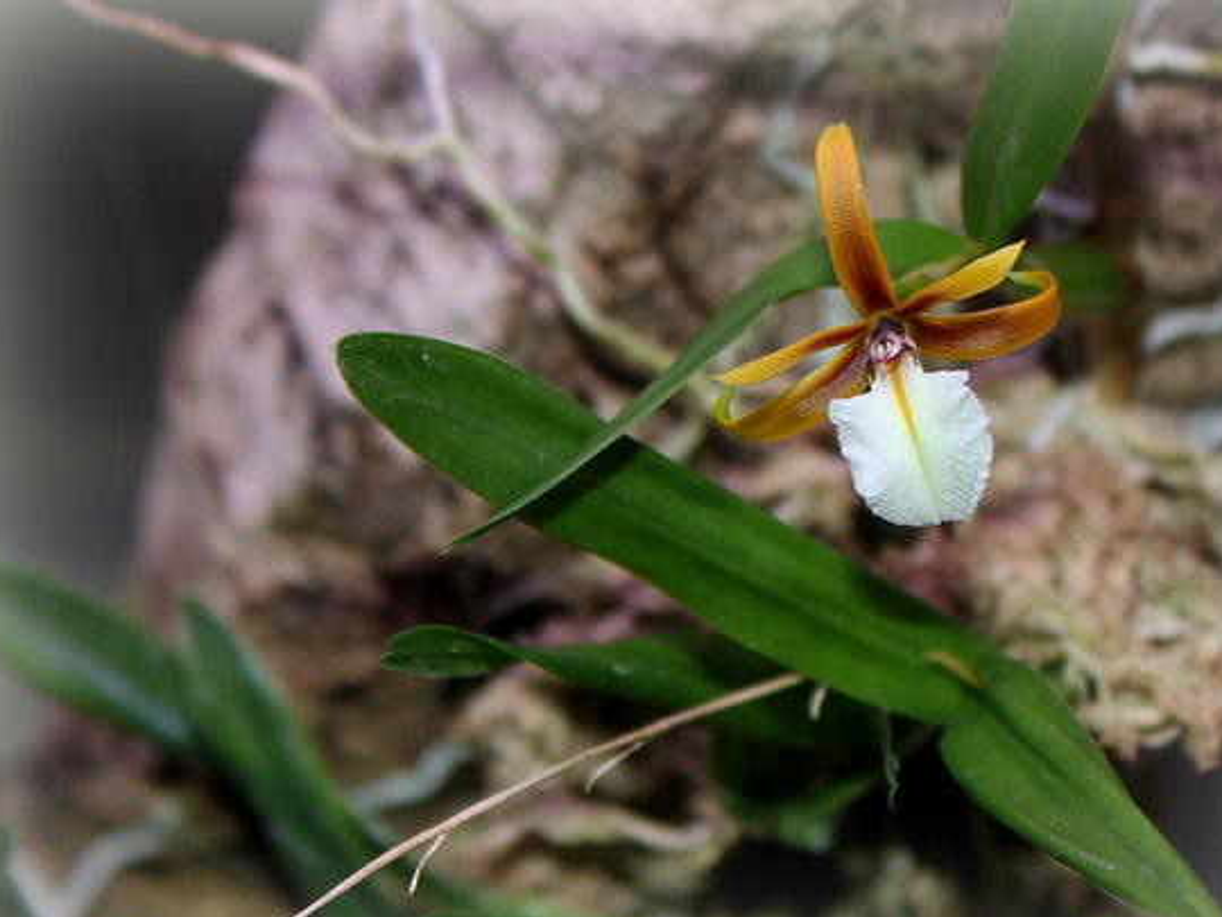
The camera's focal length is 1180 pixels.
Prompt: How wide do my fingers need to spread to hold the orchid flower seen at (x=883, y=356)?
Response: About 2.0 centimetres.

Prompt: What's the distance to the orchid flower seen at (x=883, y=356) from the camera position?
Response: About 7.3 centimetres.

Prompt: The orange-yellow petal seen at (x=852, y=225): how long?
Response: About 1.1 centimetres.

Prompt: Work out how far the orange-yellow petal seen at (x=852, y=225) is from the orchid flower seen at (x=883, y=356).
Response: About 0.9 centimetres.

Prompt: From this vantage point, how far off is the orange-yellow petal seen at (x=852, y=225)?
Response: About 6.8 centimetres.

